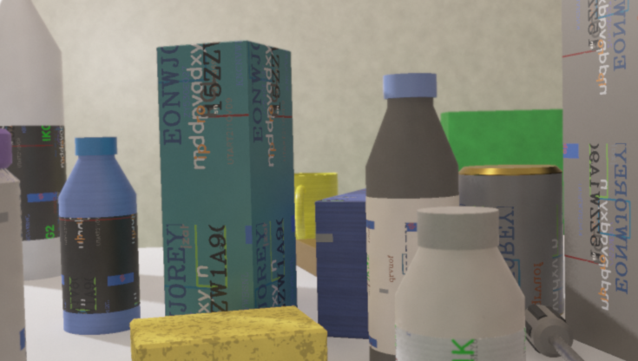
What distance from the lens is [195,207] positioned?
19.82 inches

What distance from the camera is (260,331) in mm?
425

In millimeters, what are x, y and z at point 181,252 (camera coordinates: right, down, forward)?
(-89, 46, 509)

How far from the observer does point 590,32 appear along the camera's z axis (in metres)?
0.483

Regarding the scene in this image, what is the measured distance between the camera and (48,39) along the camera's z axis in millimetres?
800

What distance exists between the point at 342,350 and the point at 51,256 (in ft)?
1.361

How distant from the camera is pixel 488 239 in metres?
0.285

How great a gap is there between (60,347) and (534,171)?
342 mm

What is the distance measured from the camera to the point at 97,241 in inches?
21.62

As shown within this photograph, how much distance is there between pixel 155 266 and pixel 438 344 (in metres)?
0.619

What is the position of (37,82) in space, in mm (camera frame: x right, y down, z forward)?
(-281, -98, 783)

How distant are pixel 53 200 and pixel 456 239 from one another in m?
0.608

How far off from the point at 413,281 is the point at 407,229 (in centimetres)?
13.7

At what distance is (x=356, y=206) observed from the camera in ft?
1.711

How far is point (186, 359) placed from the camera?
1.337ft

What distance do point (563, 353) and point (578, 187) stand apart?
0.385 ft

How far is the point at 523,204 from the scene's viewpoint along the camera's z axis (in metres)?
0.547

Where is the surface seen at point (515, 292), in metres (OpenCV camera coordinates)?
(0.070, 0.040, 0.285)
